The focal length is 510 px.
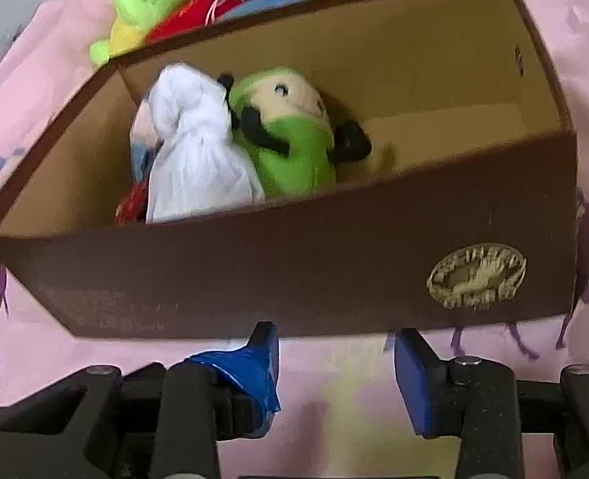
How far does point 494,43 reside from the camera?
1.087 feet

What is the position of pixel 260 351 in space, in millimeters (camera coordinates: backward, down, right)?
(-120, 26, -8)

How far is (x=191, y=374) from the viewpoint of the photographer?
9.0 cm

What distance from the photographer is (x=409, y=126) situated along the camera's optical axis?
0.383 meters

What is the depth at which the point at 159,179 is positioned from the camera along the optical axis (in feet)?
0.948

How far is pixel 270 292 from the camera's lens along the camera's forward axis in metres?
0.242

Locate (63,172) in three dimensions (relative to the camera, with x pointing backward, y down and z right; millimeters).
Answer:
(-349, -46, -169)

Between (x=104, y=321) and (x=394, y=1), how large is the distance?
28.7cm

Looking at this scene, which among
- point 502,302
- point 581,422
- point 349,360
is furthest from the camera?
point 349,360

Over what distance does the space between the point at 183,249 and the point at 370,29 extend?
226mm

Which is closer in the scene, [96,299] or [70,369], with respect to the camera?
[96,299]

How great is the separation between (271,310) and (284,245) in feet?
0.187

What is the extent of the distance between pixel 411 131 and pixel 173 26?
426mm

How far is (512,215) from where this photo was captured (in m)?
0.186

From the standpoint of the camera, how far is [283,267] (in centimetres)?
22.3

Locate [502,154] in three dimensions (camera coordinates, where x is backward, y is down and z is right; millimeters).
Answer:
(-167, -29, 72)

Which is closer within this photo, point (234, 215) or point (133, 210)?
point (234, 215)

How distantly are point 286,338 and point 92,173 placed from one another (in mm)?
209

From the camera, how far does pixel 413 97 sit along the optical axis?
1.257 feet

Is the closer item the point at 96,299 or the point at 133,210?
the point at 96,299

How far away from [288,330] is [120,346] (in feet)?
0.408

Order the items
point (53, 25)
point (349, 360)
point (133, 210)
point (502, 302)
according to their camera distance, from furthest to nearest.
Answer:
point (53, 25) → point (133, 210) → point (349, 360) → point (502, 302)

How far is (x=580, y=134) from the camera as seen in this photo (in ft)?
1.018
